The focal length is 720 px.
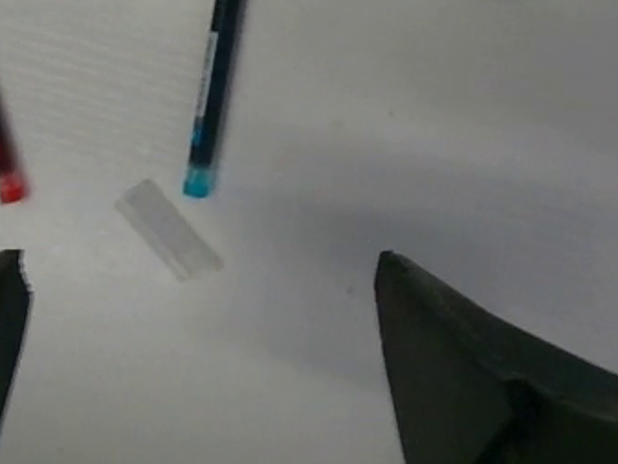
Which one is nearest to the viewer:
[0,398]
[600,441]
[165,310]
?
[600,441]

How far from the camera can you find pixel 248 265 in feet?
0.89

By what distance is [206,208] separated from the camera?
0.873ft

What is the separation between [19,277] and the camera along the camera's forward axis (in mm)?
140

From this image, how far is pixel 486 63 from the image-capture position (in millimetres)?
247

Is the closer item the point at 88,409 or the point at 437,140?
the point at 437,140

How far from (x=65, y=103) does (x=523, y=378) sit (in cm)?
21.4

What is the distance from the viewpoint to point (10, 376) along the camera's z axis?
0.14 meters

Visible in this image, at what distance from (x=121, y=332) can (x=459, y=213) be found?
0.14 m

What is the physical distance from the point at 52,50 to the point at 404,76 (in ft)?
0.41

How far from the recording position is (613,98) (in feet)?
0.82

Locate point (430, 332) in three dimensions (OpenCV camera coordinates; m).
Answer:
(0.018, 0.015, 0.114)

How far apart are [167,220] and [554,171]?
0.14 metres

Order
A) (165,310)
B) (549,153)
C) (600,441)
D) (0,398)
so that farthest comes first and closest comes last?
1. (165,310)
2. (549,153)
3. (0,398)
4. (600,441)

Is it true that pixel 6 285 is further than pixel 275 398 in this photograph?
No

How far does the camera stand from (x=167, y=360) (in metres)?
0.28

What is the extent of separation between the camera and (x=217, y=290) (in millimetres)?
276

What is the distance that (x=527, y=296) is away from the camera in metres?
0.27

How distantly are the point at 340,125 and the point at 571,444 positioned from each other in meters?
0.19

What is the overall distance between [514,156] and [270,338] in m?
0.11

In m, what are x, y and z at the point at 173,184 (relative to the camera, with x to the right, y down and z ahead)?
(-0.051, -0.018, 0.264)

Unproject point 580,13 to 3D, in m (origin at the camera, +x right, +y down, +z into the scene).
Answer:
(0.088, -0.072, 0.241)

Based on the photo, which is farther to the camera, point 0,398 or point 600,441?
point 0,398
